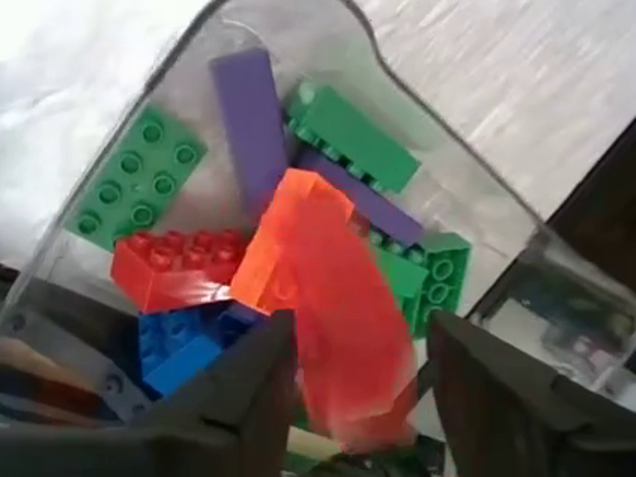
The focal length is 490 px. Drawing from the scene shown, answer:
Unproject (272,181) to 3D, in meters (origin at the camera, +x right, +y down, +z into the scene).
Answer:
(-0.021, -0.027, 0.229)

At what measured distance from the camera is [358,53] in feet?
0.791

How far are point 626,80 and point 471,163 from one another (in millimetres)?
114

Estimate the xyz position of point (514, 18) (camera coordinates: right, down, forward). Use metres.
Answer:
(0.105, -0.117, 0.263)

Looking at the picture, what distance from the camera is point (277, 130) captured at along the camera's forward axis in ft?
0.723

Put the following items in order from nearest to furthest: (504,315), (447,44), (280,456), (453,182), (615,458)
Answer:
(615,458), (280,456), (447,44), (453,182), (504,315)

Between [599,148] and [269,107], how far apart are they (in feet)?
0.767

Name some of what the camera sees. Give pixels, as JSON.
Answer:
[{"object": "orange block", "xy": [265, 262]}]

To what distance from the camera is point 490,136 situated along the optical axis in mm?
291

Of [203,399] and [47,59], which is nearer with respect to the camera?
[203,399]

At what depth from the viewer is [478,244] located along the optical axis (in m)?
0.325

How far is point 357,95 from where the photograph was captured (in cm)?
25.0

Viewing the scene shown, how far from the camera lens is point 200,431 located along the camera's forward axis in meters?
0.057

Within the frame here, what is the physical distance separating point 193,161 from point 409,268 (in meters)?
0.127

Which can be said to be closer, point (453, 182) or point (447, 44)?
point (447, 44)

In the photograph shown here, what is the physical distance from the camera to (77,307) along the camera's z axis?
9.22 inches

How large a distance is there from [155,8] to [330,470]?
1.048 feet

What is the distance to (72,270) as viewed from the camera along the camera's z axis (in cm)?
23.6
